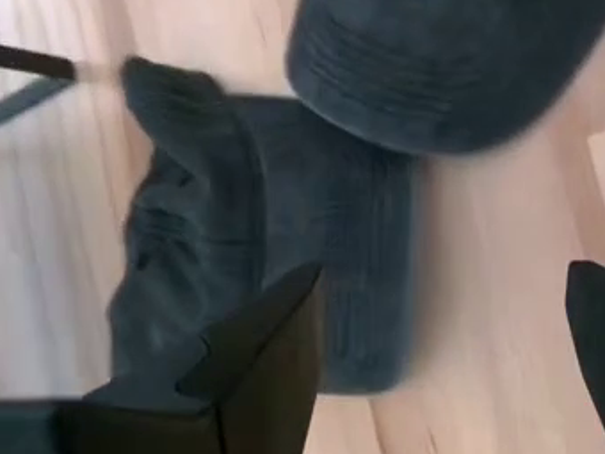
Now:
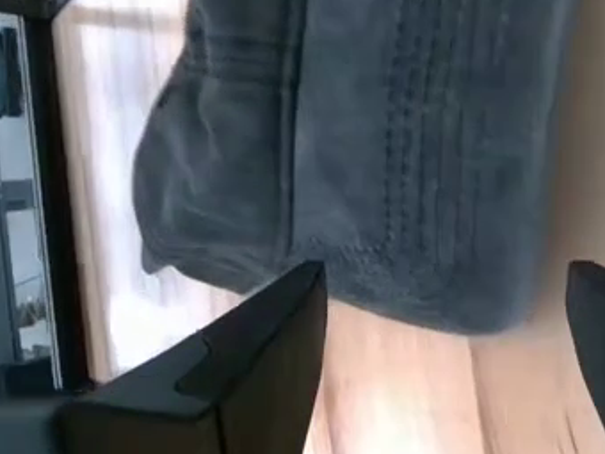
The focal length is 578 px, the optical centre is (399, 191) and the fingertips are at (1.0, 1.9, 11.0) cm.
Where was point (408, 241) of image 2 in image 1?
[338, 350]
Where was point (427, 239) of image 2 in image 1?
[350, 348]
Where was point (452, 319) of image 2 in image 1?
[362, 385]
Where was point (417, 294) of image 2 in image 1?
[342, 374]
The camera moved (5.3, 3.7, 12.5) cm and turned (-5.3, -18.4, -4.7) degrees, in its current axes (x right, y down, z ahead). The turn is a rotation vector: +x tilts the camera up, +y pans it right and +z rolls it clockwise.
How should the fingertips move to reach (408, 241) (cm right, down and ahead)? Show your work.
In image 1: (338, 350)
Lens distortion: small
Corrected for the turn = (338, 350) rotated by (5.3, 18.4, 4.7) degrees = (514, 297)
Shift in x = 514 - 408 = 106 px
Pixels from centre = 514 - 399 = 115 px
Depth = (focal length × move right - pixels from centre × move ahead) / shift = (578 × 5.3 - 115 × 12.5) / 106 = (3063.4 - 1437.5) / 106 = 1625.9 / 106 = 15.3 cm
Right of the camera = (x - centre x) × depth / focal length = (408 - 399) × 15.3 / 578 = 0.2 cm
Down from the camera = (y - centre y) × depth / focal length = (241 - 191) × 15.3 / 578 = 1.3 cm
From the fingertips = (right, down, depth) - fingertips = (0.2, 1.3, 15.3) - (1.0, 1.9, 11.0) = (-0.8, -0.6, 4.3) cm
Between the fingers? no
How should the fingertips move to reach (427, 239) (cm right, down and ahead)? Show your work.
In image 1: (350, 348)
Lens distortion: small
Corrected for the turn = (350, 348) rotated by (5.3, 18.4, 4.7) degrees = (527, 297)
Shift in x = 527 - 427 = 100 px
Pixels from centre = 527 - 399 = 128 px
Depth = (focal length × move right - pixels from centre × move ahead) / shift = (578 × 5.3 - 128 × 12.5) / 100 = (3063.4 - 1600) / 100 = 1463.4 / 100 = 14.6 cm
Right of the camera = (x - centre x) × depth / focal length = (427 - 399) × 14.6 / 578 = 0.7 cm
Down from the camera = (y - centre y) × depth / focal length = (239 - 191) × 14.6 / 578 = 1.2 cm
From the fingertips = (right, down, depth) - fingertips = (0.7, 1.2, 14.6) - (1.0, 1.9, 11.0) = (-0.3, -0.7, 3.6) cm
Between the fingers? no
